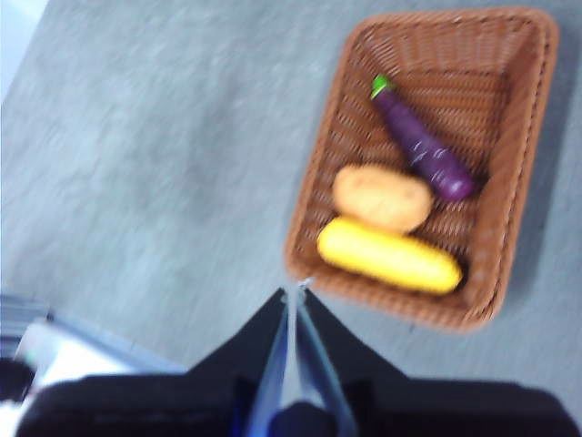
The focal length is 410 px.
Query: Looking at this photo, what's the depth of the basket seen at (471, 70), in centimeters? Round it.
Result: About 43 cm.
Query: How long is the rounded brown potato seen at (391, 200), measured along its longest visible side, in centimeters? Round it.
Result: It measures roughly 9 cm.
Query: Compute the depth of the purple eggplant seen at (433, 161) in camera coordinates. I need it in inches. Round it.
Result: Approximately 15 in.
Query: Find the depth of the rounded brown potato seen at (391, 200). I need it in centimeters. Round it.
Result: The camera is 37 cm from the rounded brown potato seen at (391, 200).
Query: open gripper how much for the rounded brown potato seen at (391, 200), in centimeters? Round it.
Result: 5 cm or so.
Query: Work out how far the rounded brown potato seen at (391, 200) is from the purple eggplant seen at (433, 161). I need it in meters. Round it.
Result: 0.05 m
